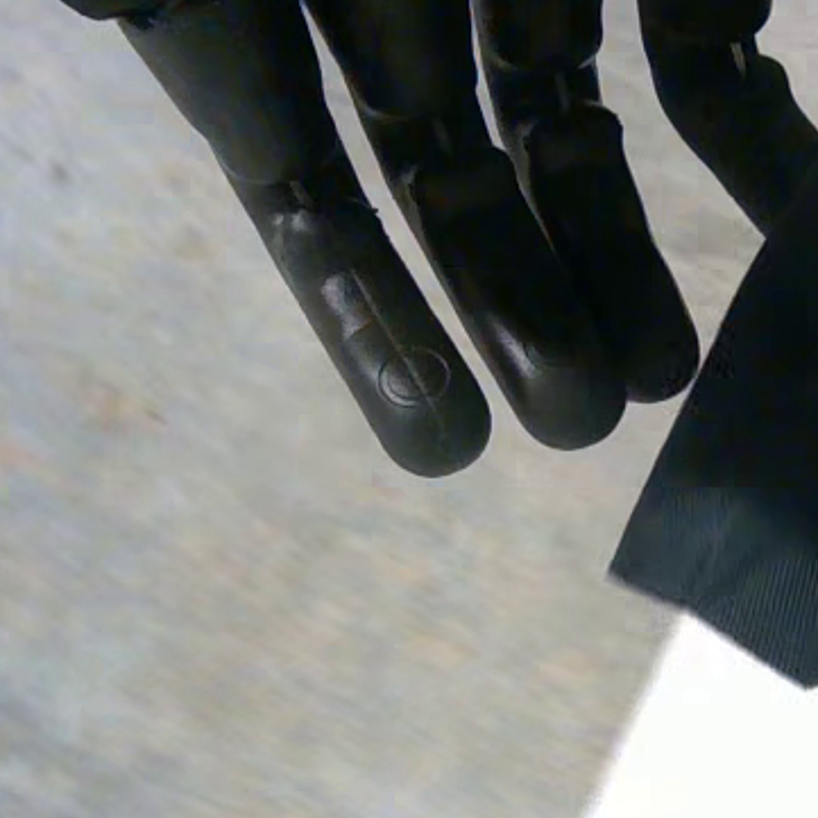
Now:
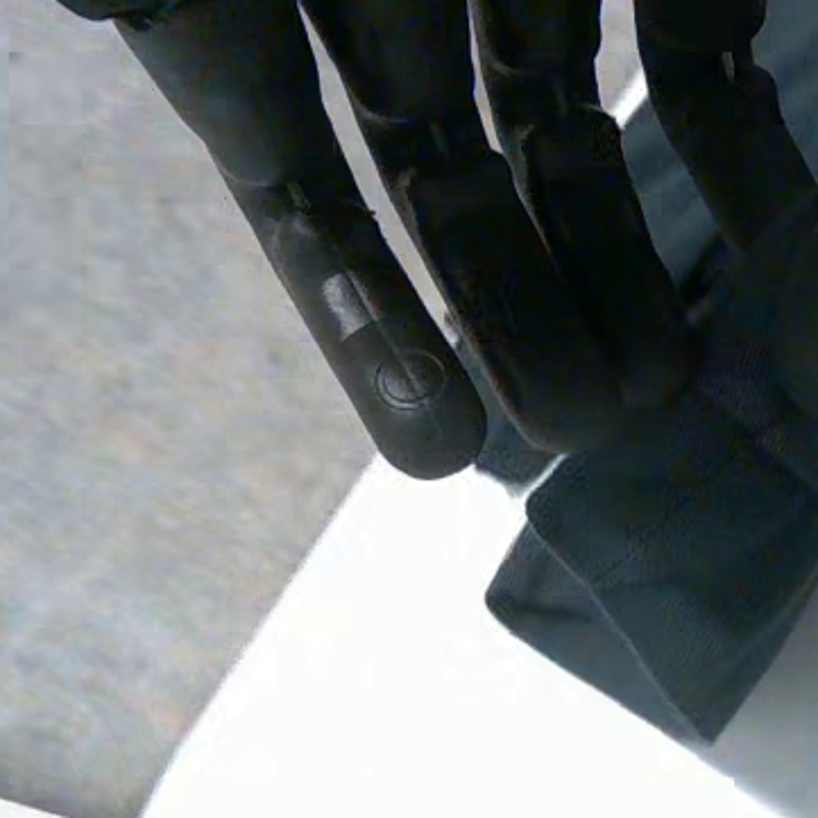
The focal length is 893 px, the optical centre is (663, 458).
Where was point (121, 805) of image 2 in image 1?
out of view
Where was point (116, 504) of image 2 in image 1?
[438, 710]
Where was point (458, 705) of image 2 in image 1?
out of view
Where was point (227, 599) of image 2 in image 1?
[549, 794]
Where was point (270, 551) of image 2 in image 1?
[584, 740]
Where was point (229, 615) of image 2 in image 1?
[553, 811]
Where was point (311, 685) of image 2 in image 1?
out of view
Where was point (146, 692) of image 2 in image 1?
out of view
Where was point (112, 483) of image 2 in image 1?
[432, 690]
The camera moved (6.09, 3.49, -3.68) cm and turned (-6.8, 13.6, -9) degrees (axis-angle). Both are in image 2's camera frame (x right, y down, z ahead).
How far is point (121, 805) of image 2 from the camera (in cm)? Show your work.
In image 1: out of view, so can't triangulate
Depth by eye ≈ 65.2 cm
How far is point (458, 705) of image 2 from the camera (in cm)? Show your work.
In image 1: out of view, so can't triangulate
Depth by eye ≈ 39.8 cm
